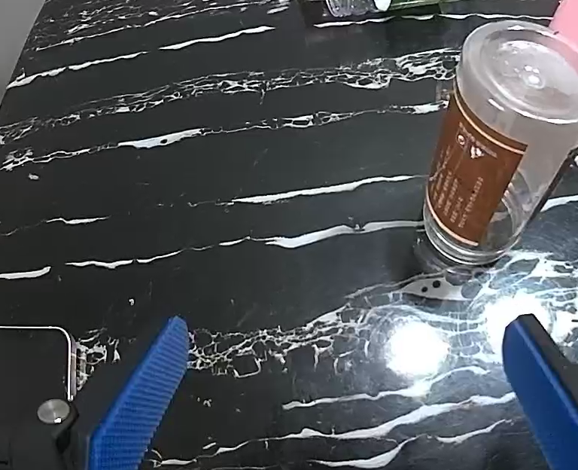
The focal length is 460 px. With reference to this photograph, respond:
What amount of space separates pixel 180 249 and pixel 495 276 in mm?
177

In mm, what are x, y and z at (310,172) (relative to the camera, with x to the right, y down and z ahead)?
(13, -38, 278)

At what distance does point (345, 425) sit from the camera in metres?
0.210

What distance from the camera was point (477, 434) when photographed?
0.654ft

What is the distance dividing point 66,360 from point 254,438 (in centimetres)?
11.0

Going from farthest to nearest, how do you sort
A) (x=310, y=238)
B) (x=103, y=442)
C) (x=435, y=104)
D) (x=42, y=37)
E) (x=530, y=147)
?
(x=42, y=37) → (x=435, y=104) → (x=310, y=238) → (x=530, y=147) → (x=103, y=442)

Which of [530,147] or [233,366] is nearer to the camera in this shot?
[530,147]

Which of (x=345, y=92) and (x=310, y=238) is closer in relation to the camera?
(x=310, y=238)

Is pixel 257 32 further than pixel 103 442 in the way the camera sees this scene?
Yes

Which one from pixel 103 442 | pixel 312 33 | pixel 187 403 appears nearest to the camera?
pixel 103 442

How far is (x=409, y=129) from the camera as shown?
28.6 centimetres

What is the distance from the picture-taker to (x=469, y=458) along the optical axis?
0.195 meters

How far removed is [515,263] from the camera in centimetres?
23.7

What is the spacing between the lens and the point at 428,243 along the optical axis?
24.9cm

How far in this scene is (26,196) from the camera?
29.1 centimetres

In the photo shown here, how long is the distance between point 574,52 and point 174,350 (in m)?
0.179

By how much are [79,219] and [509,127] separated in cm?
25.2

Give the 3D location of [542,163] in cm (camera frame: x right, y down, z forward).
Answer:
(9.3, -2.5, 15.1)

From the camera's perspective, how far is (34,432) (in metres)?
0.072

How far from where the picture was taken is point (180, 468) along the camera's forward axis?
0.678 ft

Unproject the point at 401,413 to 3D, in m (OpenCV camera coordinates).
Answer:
(0.052, 0.088, 0.209)

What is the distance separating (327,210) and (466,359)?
113mm

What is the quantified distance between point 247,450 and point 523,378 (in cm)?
15.2
